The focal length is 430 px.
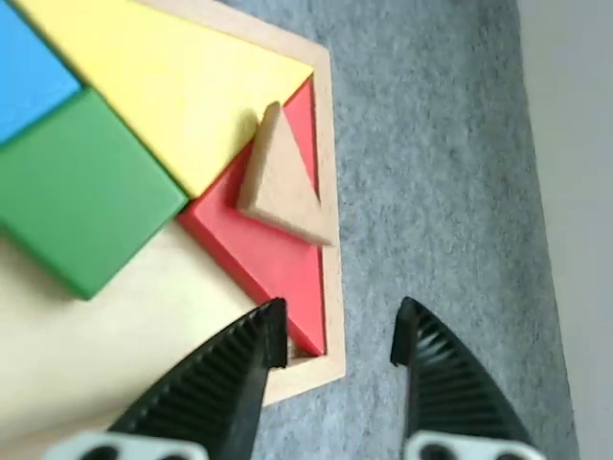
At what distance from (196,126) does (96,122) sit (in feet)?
0.09

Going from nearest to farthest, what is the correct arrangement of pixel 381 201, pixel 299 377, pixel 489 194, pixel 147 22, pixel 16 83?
1. pixel 16 83
2. pixel 147 22
3. pixel 299 377
4. pixel 381 201
5. pixel 489 194

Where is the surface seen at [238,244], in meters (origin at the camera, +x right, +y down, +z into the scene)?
(-0.025, 0.004, 0.134)

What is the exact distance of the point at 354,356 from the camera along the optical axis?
18.8 centimetres

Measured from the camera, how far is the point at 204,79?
5.06 inches

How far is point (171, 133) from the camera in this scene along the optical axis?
119 millimetres

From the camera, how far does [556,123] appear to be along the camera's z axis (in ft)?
1.14

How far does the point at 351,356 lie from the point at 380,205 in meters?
0.07

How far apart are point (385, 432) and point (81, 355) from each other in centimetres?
14.5

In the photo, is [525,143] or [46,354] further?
[525,143]

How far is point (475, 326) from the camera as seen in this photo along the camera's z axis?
0.28 metres

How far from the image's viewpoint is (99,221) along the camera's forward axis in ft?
0.34

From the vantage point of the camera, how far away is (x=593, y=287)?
35.1 cm

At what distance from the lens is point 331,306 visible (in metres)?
0.17

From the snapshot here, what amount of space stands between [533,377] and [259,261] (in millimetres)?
302

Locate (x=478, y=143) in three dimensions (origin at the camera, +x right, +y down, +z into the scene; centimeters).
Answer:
(11.0, -6.0, 29.7)

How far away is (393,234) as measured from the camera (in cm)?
21.5

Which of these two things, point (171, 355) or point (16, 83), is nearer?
point (16, 83)

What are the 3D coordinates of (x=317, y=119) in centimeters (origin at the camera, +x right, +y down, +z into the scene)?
(0.0, -4.2, 16.5)

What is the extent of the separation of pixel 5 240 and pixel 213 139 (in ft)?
0.19

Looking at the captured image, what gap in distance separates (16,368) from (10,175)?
0.04m

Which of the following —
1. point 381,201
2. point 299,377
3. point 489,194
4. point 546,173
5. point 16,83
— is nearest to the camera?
point 16,83

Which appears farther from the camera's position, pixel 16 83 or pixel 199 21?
pixel 199 21
